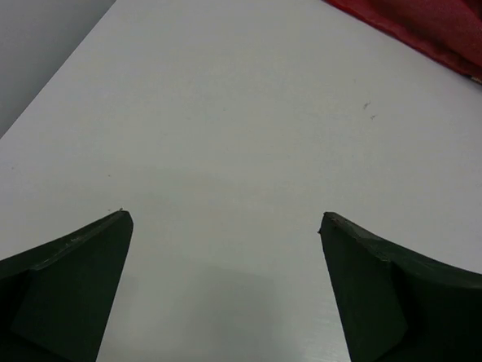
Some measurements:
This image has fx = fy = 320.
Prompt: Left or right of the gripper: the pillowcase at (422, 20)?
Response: Right.

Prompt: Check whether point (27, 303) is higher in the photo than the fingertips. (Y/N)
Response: N.

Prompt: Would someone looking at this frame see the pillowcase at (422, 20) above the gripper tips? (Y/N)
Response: Y.

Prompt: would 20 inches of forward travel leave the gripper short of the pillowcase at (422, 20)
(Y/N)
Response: N.

